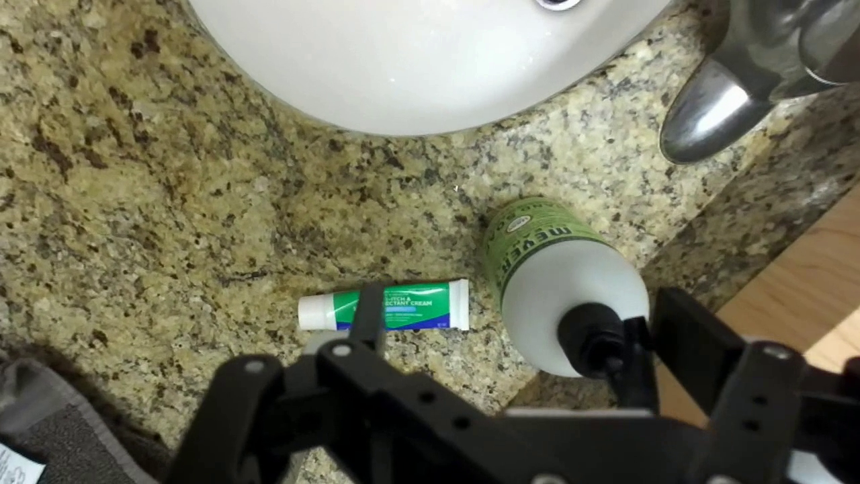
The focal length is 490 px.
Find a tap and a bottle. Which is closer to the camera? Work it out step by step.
Tap: pixel (712, 111), depth ≈ 30.2 cm
Bottle: pixel (570, 289), depth ≈ 20.4 cm
Depths: 20.4 < 30.2
Answer: bottle
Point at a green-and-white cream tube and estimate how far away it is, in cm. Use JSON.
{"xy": [420, 306], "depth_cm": 33.7}
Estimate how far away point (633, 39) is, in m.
0.302
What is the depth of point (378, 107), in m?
0.315
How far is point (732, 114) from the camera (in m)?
0.301
